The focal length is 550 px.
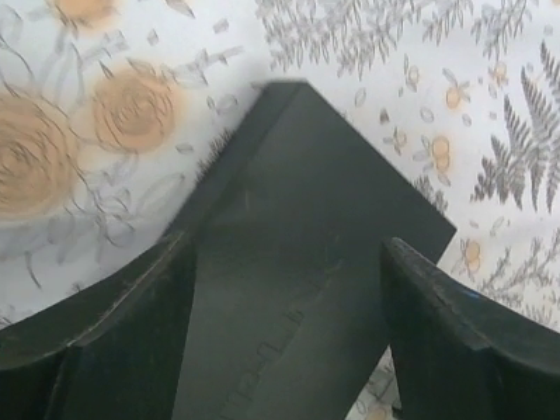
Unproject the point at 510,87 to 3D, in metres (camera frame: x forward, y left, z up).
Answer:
(0.269, -0.115, 0.061)

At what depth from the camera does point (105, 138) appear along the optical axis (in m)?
0.181

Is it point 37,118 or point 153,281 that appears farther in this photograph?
point 37,118

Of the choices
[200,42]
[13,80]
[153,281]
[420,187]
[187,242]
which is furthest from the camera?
[420,187]

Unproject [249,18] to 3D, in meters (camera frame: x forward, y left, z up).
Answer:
(0.196, 0.011, 0.069)

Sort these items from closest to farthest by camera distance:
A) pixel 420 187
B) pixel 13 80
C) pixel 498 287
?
pixel 13 80 → pixel 420 187 → pixel 498 287

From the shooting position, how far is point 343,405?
0.218 meters

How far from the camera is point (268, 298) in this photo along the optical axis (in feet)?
0.634

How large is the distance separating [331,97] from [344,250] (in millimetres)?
62

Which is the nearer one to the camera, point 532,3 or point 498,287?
point 532,3

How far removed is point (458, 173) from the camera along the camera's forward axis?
0.262 metres

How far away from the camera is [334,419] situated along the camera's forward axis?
0.218 meters

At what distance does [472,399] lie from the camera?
0.249 feet

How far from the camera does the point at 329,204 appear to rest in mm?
197

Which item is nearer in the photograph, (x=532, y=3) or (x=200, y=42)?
(x=200, y=42)

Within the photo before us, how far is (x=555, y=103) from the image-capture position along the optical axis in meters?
0.287

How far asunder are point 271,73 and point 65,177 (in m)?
0.082

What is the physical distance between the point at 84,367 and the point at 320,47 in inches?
6.58

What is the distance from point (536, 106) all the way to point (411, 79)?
88 millimetres

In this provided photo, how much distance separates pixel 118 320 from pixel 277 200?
0.104m

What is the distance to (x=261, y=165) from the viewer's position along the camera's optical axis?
0.182m

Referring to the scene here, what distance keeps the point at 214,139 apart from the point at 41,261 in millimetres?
71

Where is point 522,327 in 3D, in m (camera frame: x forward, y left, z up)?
(0.085, -0.038, -0.018)
